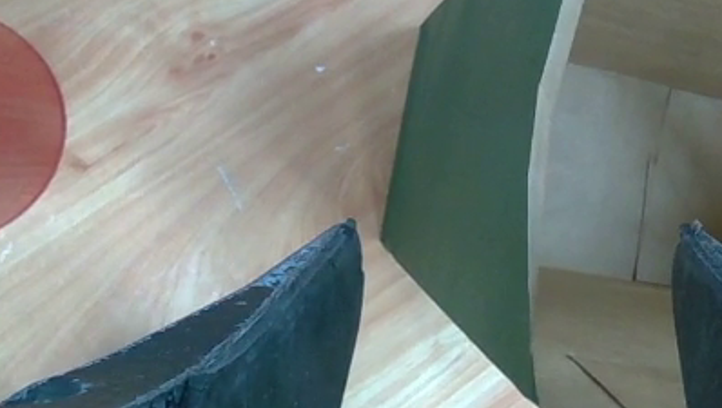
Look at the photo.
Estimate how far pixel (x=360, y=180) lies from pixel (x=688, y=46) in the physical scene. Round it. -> ~17 centimetres
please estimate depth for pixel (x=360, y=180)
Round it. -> ~40 centimetres
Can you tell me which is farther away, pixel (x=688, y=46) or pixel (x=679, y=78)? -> pixel (x=679, y=78)
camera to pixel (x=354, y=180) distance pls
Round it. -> ~40 centimetres
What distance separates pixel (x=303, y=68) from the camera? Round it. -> ~39 centimetres
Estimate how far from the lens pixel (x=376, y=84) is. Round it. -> ~40 centimetres
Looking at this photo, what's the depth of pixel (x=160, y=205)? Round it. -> ~39 centimetres
